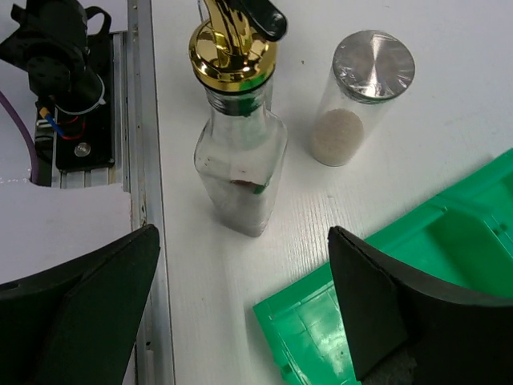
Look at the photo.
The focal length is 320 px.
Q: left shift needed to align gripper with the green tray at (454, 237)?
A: No.
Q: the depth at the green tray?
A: Estimated at 34 cm.
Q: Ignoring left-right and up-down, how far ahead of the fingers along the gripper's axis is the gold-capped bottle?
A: Estimated 5 cm.
